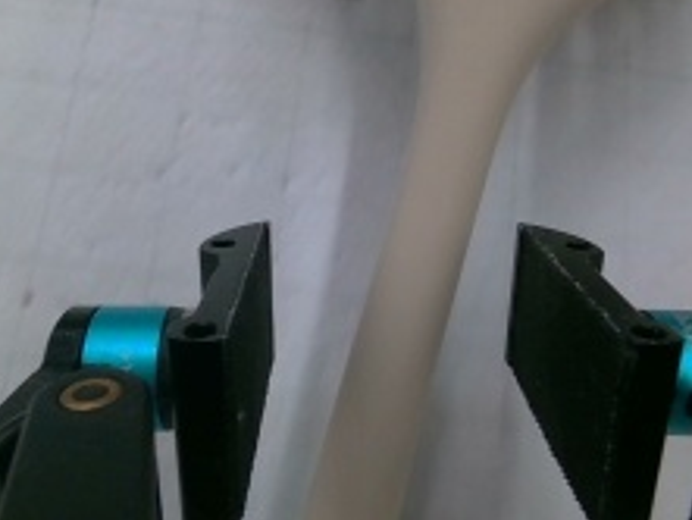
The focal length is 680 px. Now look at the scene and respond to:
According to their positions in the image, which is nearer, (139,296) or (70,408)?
(70,408)

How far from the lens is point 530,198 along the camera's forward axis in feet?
0.464

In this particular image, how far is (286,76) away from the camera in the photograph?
0.145 metres

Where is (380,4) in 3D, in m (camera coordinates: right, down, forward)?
(0.008, -0.057, 0.150)

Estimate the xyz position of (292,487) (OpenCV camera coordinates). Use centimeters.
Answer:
(-1.0, 4.2, 12.7)

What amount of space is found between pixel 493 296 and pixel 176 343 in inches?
3.15

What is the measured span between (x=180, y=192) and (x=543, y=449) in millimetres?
87

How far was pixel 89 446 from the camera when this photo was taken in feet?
0.196

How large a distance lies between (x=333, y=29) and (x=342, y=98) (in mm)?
17

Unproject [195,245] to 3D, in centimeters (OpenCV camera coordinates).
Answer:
(-3.0, -0.3, 13.6)

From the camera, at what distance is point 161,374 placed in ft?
0.246

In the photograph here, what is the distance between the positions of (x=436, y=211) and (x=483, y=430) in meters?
0.057

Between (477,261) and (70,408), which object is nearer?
(70,408)

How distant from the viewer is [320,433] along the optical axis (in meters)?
0.129

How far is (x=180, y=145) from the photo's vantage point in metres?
0.141

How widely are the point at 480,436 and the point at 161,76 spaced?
9.9cm

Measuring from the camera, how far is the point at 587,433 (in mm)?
73

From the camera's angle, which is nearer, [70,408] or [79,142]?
[70,408]

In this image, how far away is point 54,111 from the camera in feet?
0.463

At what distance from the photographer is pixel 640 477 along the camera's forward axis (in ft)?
0.226

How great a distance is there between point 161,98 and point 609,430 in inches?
4.38
